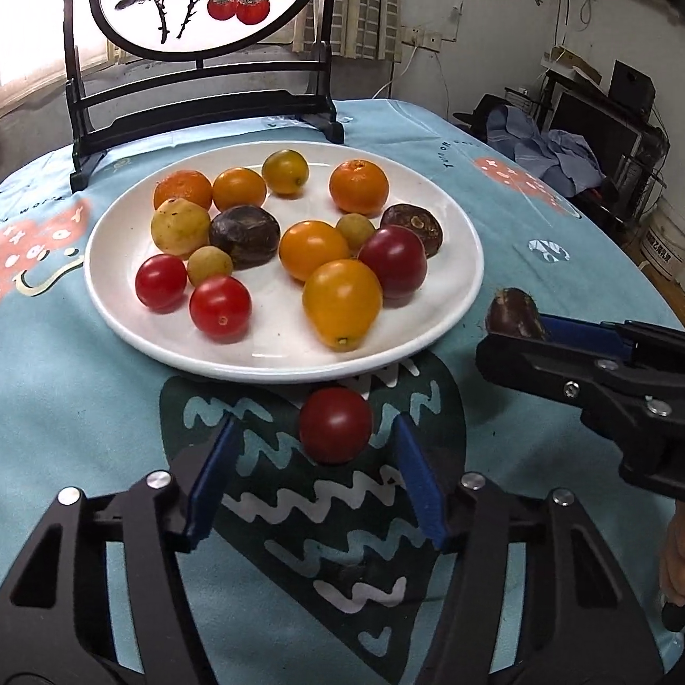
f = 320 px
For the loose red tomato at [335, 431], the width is 3 cm.
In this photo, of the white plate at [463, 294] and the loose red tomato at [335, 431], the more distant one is the white plate.
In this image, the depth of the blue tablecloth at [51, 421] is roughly 12 cm.
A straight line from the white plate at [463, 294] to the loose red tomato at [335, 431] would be 9 cm long.
